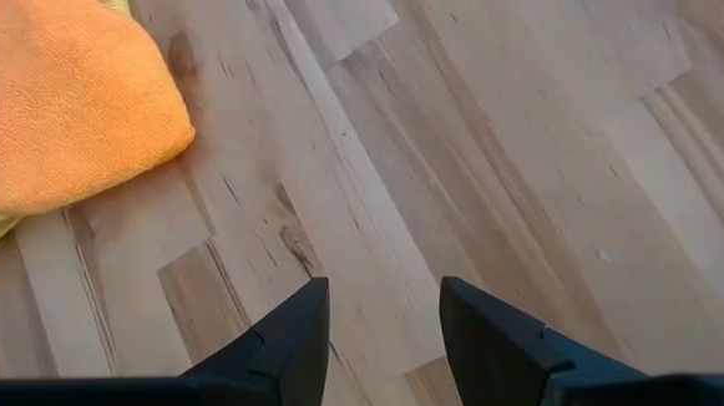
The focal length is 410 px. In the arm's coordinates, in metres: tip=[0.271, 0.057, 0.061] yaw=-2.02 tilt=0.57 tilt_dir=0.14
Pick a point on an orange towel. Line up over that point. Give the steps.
Orange towel: pixel (66, 112)
Going straight down, the gripper lands at: (432, 284)
Gap right in the picture ≈ -0.169 m
Gap up in the picture ≈ 0.083 m
Picture right, in the arm's axes = (cos(yaw), sin(yaw)) = (cos(-2.02), sin(-2.02)) = (-0.434, -0.901)
Picture up, in the arm's axes = (-sin(yaw), cos(yaw)) = (0.901, -0.434)
Move = gap right × picture right + gap up × picture up = -0.169 × (-0.434, -0.901) + 0.083 × (0.901, -0.434) = (0.148, 0.116) m
Goal = tip + move = (0.271, 0.057) + (0.148, 0.116) = (0.419, 0.173) m
Length of the move = √(0.148² + 0.116²) = 0.188 m
Lined up to begin with (within 0.02 m)? 0.188 ≥ 0.02, so no
